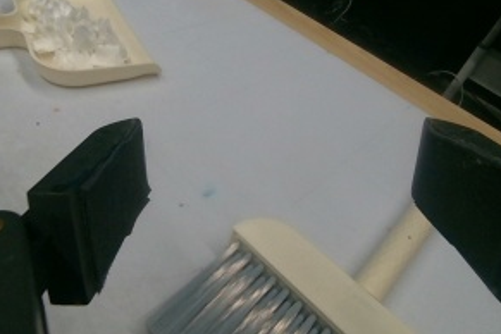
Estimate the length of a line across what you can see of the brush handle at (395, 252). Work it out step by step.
Actual size ≈ 2.1 cm
Edge pixels: (383, 243), (409, 262)
Size in the image = sqrt((409 - 383)^2 + (262 - 243)^2) = 32 px
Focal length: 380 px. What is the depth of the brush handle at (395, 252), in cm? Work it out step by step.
Depth = focal length * actual size / size in the image = 380 * 2.1 / 32 = 24.9 cm
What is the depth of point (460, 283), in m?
0.258
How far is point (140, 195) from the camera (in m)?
0.093
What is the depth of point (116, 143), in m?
0.083
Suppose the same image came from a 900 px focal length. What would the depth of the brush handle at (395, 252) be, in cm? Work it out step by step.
Depth = focal length * actual size / size in the image = 900 * 2.1 / 32 = 59.1 cm
